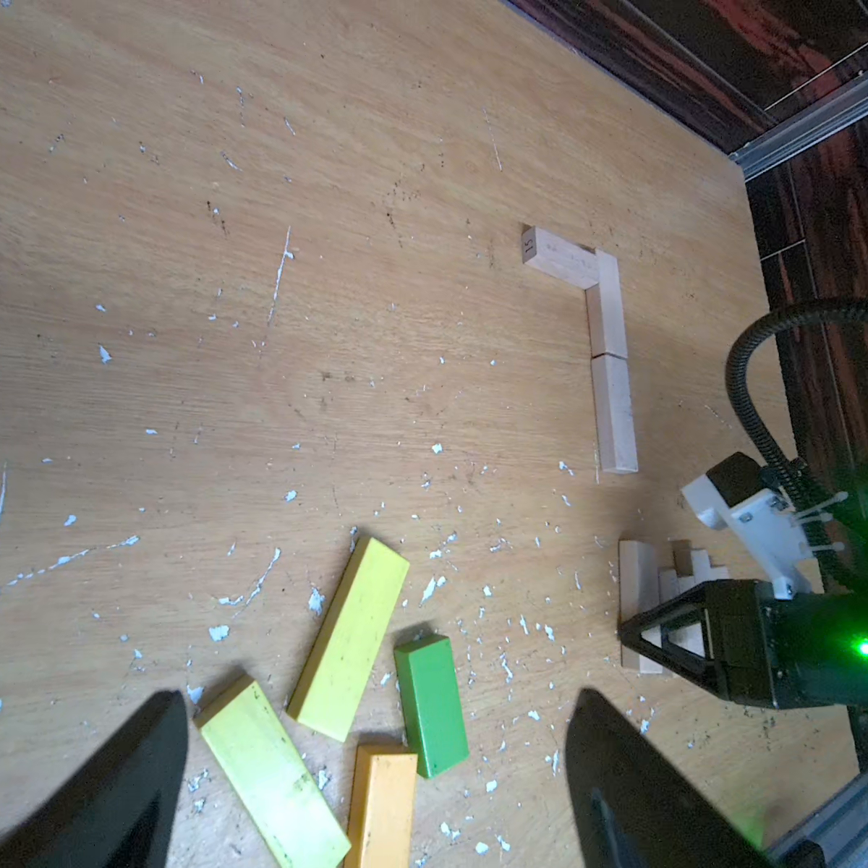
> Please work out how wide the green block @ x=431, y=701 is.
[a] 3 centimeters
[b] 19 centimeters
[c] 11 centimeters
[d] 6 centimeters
a
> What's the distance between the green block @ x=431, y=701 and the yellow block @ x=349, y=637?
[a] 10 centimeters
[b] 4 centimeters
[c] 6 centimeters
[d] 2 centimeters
c
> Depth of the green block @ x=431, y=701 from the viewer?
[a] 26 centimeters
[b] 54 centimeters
a
